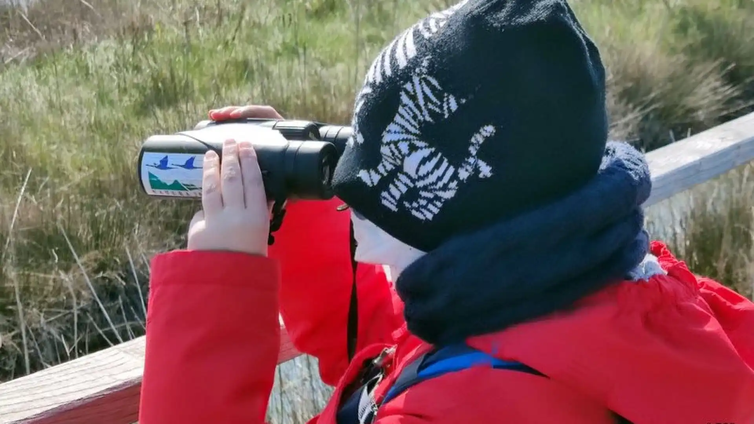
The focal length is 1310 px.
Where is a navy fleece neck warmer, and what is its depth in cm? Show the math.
Location: (534, 258)
Edges: (407, 321), (649, 192)
Apparent size = √((649 - 407)² + (321 - 192)²) = 274 px
Real size ≈ 18.9 cm
Distance = focal length · real size / apparent size = 1310 · 18.9 / 274 = 90.4 cm
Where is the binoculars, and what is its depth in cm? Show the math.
Location: (273, 158)
Edges: (138, 162), (341, 153)
Apparent size = √((341 - 138)² + (162 - 153)²) = 203 px
Real size ≈ 16.4 cm
Distance = focal length · real size / apparent size = 1310 · 16.4 / 203 = 105.8 cm
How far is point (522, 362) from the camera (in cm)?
88.1
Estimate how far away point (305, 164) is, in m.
1.026
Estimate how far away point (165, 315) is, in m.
0.973
